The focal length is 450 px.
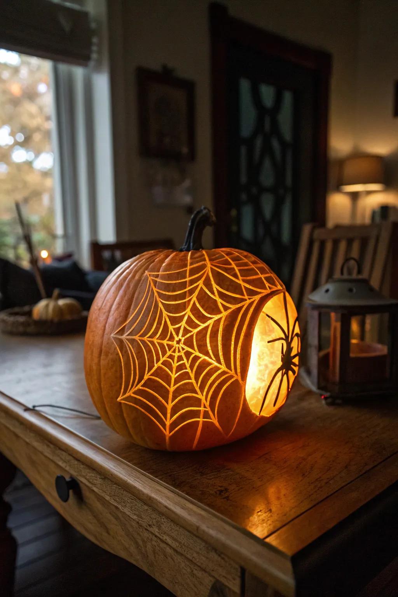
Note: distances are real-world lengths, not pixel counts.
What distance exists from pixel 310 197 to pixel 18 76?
2.52m

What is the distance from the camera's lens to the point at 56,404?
680 mm

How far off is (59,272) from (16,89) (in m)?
1.26

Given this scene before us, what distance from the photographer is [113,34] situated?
261cm

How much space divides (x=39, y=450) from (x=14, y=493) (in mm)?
1213

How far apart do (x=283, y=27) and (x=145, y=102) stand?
1571 millimetres

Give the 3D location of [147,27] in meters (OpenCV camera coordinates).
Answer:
(-0.32, -1.67, 2.77)

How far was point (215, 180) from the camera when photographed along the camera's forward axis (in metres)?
3.22

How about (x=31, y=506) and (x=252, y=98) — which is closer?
(x=31, y=506)

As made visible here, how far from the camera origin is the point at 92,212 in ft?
9.52

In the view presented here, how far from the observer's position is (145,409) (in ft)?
1.59

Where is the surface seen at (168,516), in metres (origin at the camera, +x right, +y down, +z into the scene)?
(-0.03, 0.19, 0.40)

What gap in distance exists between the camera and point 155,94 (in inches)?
112

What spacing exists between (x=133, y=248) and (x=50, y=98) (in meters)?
1.28

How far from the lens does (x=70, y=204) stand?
291 centimetres

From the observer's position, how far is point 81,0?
2.69 meters

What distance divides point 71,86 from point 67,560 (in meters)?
2.63

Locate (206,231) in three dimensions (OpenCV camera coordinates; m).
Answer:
(0.05, -0.46, 3.13)

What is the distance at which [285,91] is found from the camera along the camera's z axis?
3809mm

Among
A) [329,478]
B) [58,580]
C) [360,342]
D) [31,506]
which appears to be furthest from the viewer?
[31,506]

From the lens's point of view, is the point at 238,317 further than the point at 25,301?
No

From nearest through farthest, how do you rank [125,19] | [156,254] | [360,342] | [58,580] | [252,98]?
[156,254] → [360,342] → [58,580] → [125,19] → [252,98]

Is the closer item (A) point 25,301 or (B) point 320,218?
(A) point 25,301
